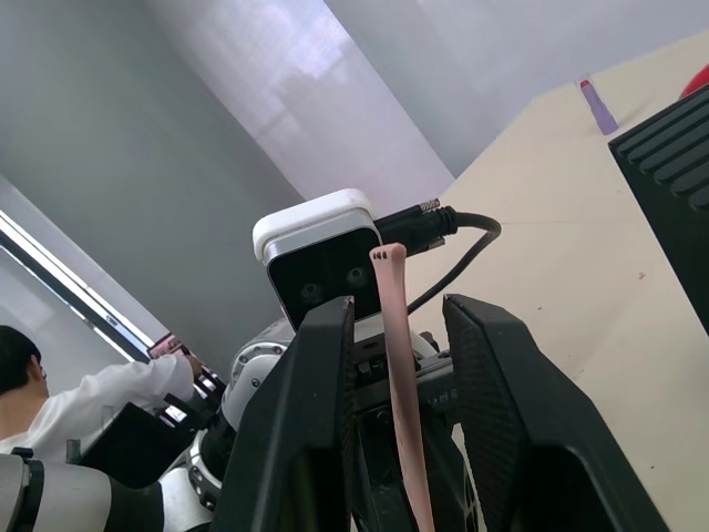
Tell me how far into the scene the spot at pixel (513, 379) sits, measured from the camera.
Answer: 65 mm.
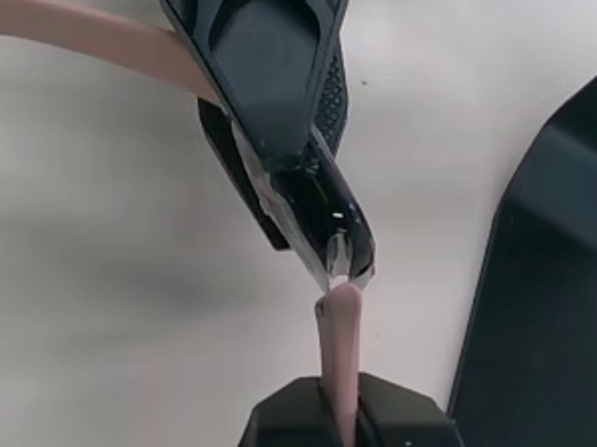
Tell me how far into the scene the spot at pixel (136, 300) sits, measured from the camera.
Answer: 177 mm.
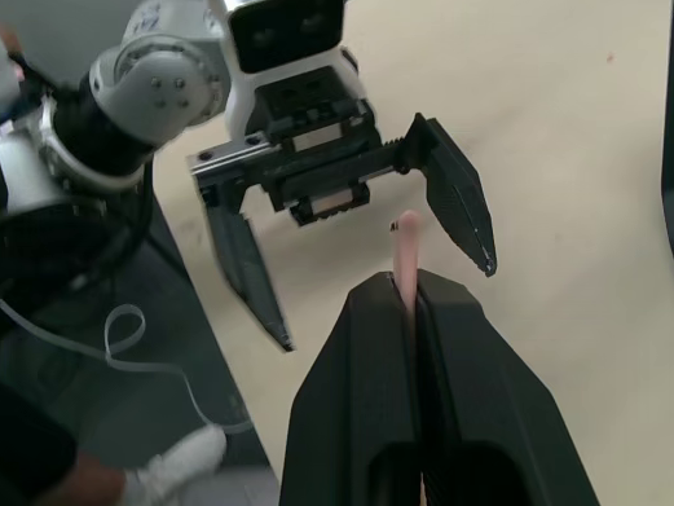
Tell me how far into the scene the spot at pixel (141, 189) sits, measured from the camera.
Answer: 331 mm.
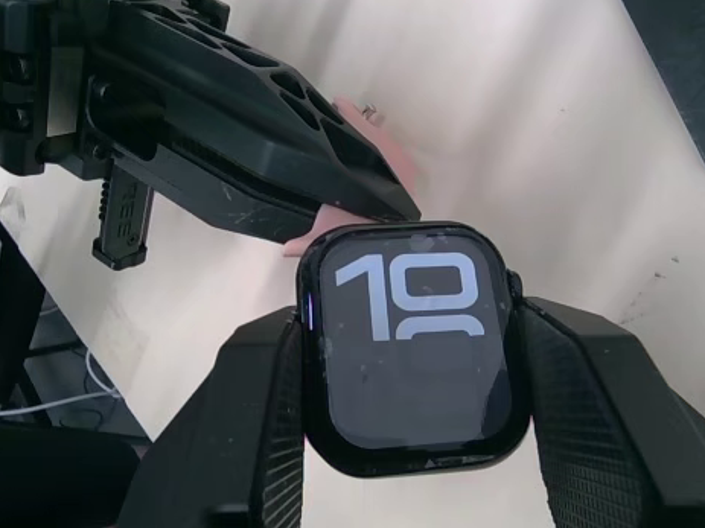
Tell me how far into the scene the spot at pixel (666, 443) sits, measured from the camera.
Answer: 61 mm.
